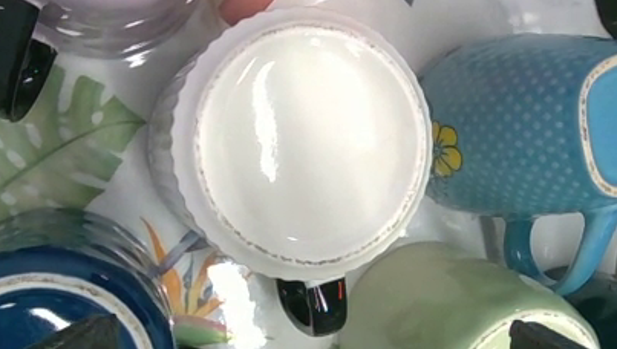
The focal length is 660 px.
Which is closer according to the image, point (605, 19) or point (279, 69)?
point (279, 69)

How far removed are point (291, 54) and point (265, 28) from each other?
0.035 feet

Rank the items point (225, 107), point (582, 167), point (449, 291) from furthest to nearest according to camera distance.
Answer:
point (449, 291) → point (582, 167) → point (225, 107)

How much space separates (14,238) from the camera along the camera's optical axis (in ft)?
0.703

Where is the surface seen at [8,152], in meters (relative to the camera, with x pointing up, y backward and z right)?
(0.008, -0.268, -0.119)

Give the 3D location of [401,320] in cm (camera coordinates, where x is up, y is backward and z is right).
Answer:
(-6.1, -26.8, 3.9)

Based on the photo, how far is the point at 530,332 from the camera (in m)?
0.131

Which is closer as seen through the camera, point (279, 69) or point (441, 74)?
point (279, 69)

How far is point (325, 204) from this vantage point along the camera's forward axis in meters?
0.206

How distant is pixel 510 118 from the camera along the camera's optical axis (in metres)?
0.247

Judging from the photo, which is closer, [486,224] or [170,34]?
[170,34]

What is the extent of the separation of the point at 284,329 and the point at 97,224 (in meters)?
0.101

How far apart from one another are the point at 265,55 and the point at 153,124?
0.075 metres

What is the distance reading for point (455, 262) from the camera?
0.292 metres

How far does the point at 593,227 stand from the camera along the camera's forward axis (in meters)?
0.254

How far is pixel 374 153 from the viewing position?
21.0cm

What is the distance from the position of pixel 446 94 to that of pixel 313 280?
10.3 cm

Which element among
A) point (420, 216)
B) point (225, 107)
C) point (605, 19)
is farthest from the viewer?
point (605, 19)

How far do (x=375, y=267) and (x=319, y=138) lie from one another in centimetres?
12.7

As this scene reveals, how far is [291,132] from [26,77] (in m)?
0.114

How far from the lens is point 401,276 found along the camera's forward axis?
29.4cm

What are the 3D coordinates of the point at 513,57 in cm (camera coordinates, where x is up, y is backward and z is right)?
(4.4, -25.7, 7.9)

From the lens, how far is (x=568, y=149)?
22.8 cm
